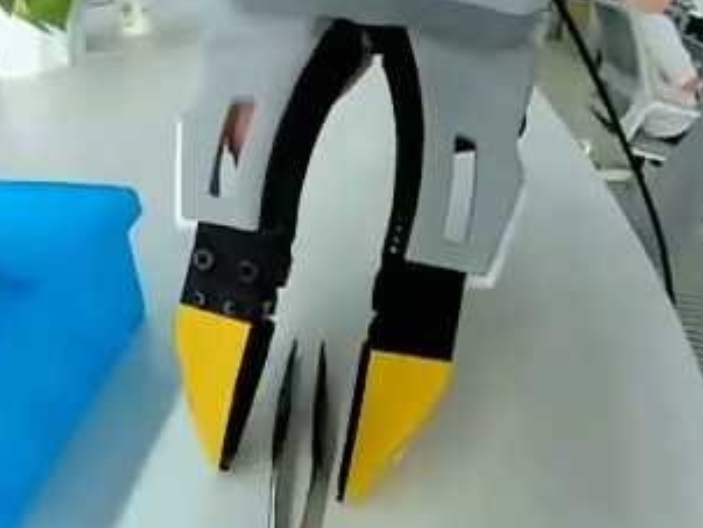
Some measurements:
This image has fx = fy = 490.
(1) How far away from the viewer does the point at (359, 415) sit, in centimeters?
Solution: 12.1 cm
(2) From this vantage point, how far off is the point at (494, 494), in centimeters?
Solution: 13.6 cm
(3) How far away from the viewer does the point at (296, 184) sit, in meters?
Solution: 0.130 m
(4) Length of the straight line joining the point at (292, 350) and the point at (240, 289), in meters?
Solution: 0.059 m
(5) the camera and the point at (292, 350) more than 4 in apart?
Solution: yes
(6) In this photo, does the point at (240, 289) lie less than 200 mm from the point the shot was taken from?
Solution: yes
